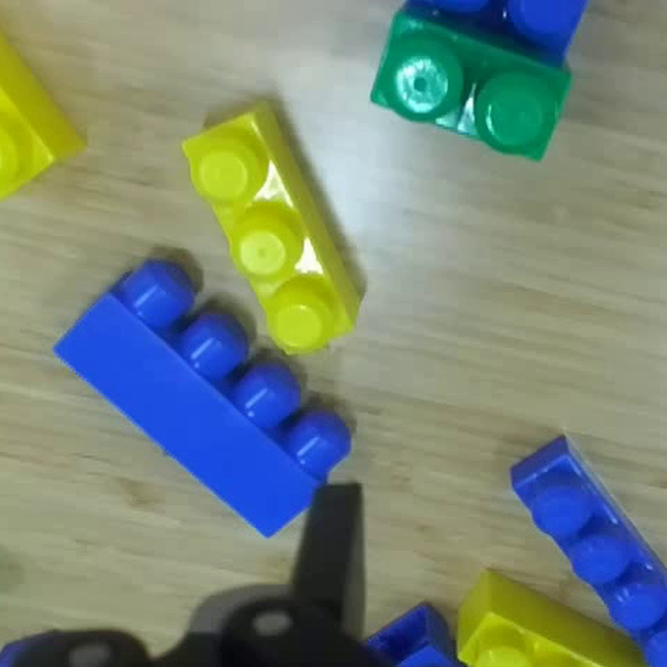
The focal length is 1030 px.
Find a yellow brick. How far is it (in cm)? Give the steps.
Location: (249, 177)
Opposite edges: (221, 124), (330, 341)
Size in pixels = √((330 - 221)² + (341 - 124)²) = 243 px
Actual size ≈ 9.1 cm
Depth = focal length × actual size / size in pixels = 1030 × 9.1 / 243 = 38.6 cm
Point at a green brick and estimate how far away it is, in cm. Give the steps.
Location: (466, 86)
Opposite edges: (383, 56), (559, 117)
Size in pixels = √((559 - 383)² + (117 - 56)²) = 186 px
Actual size ≈ 6.0 cm
Depth = focal length × actual size / size in pixels = 1030 × 6.0 / 186 = 33.2 cm
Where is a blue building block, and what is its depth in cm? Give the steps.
Location: (261, 447)
Opposite edges: (160, 447), (246, 354)
Size in pixels = √((246 - 160)² + (447 - 354)²) = 127 px
Actual size ≈ 5.5 cm
Depth = focal length × actual size / size in pixels = 1030 × 5.5 / 127 = 44.6 cm
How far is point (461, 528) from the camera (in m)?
0.503
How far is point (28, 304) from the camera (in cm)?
45.8
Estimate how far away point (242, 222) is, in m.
0.392
